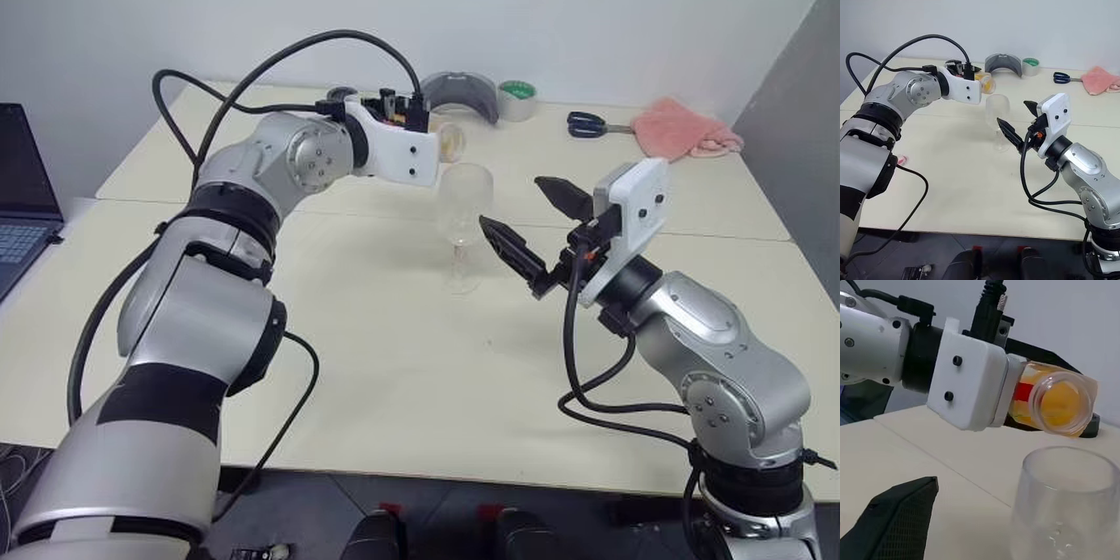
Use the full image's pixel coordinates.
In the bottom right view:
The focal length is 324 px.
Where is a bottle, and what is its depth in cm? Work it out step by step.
Position in the image: (1054, 403)
Edges: (1014, 389), (1092, 409)
Size in the image = √((1092 − 1014)² + (409 − 389)²) = 81 px
True size ≈ 4.7 cm
Distance from the camera = focal length × true size ÷ size in the image = 324 × 4.7 ÷ 81 = 18.8 cm
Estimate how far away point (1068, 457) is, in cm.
20.0
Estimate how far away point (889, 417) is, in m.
0.722
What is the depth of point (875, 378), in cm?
21.6
